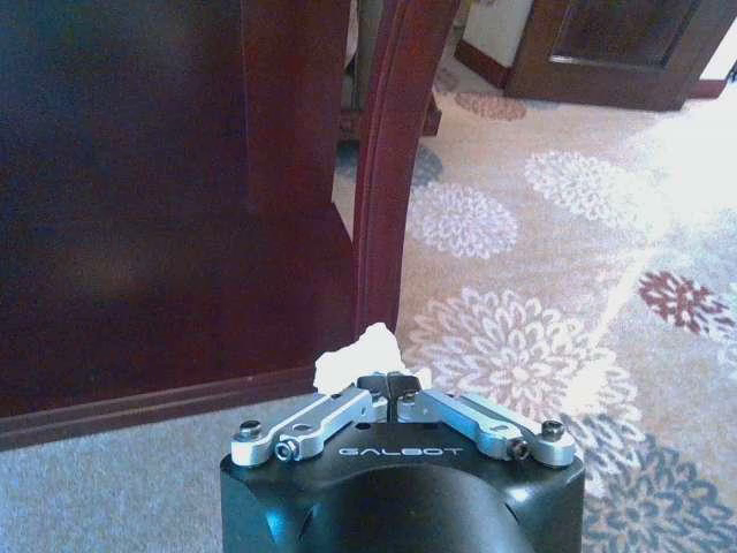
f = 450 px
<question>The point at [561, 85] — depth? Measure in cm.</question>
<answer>The range from the camera to the point at [561, 85] is 189.7 centimeters.</answer>
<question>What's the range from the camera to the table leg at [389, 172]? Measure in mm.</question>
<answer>The table leg at [389, 172] sits 575 millimeters from the camera.</answer>
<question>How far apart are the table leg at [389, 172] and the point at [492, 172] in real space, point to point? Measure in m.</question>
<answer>A string stretched from the table leg at [389, 172] to the point at [492, 172] would measure 0.931 meters.</answer>
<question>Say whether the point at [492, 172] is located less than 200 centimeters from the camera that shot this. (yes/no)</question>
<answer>yes</answer>
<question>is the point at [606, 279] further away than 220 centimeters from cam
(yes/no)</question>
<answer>no</answer>
